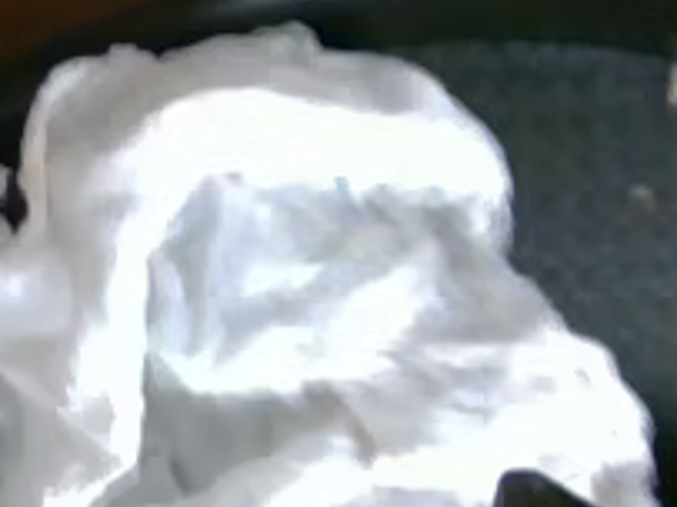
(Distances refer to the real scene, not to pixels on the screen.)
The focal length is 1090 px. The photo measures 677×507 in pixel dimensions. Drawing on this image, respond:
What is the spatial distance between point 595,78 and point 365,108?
6.0 centimetres

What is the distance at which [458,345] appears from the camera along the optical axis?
0.155 meters

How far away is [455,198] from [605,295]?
5.3cm

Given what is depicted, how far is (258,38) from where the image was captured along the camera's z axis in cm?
16.0

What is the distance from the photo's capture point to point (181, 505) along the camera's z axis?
0.146 metres

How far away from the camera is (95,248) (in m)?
0.135

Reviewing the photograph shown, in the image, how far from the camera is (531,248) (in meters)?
0.199

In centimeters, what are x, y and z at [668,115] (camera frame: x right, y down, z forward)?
(5.5, -2.4, 20.4)

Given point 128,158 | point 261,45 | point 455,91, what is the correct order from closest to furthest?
point 128,158 < point 261,45 < point 455,91

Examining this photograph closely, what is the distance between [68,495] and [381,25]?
0.088 metres

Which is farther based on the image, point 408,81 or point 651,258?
point 651,258

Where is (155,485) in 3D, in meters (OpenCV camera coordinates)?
(-0.025, 0.031, 0.146)

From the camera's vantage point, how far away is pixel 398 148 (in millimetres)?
156

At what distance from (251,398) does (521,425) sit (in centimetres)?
3.6

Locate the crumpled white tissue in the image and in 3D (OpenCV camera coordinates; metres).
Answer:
(208, 351), at (-0.017, 0.013, 0.145)

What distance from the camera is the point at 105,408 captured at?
0.139m

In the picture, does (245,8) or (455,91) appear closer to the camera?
(245,8)

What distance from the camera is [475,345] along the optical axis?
155mm
